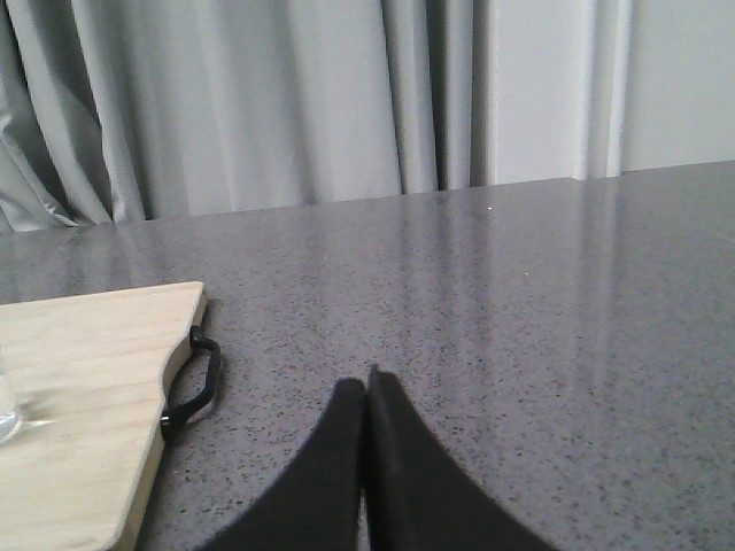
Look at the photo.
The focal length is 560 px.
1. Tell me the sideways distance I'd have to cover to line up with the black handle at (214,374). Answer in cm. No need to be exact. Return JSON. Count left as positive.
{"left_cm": 9}
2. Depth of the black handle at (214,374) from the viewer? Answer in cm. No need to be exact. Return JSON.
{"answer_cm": 33}
